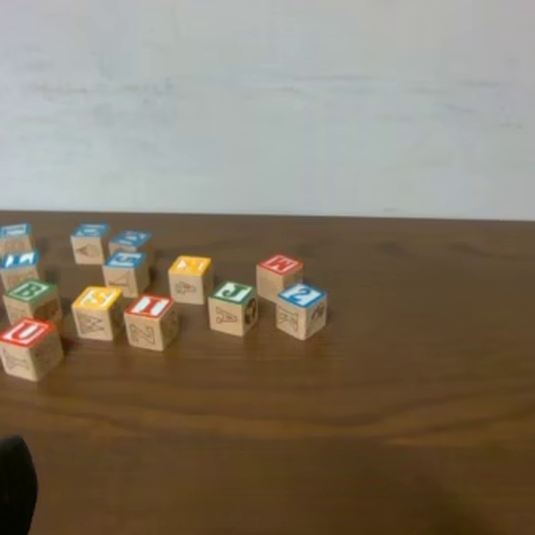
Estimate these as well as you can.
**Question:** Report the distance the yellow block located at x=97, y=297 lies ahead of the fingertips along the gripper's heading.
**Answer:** ~29.3 cm

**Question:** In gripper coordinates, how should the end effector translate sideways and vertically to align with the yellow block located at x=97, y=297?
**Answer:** left: 15.0 cm, then down: 10.4 cm

